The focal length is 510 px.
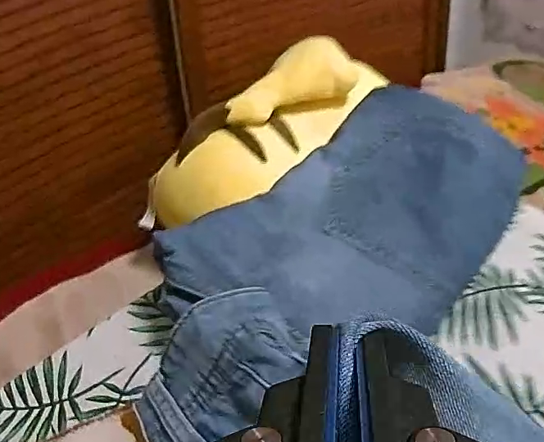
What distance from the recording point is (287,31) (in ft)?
2.764

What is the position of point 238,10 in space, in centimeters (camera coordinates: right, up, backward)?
(-5.7, 32.4, -76.2)

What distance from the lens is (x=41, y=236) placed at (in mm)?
713

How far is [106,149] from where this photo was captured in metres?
0.731

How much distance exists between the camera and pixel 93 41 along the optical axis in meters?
0.643

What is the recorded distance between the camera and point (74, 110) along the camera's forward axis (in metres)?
0.670

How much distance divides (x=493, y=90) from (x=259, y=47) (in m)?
0.583

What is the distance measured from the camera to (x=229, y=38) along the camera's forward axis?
0.776m

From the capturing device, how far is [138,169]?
0.781 meters

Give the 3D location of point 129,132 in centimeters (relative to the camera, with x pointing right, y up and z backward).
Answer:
(-21.1, 12.9, -74.2)

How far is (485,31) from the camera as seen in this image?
195.5 centimetres

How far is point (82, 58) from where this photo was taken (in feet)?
2.110

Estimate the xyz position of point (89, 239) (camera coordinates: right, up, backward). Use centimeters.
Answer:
(-28.2, -2.8, -77.2)
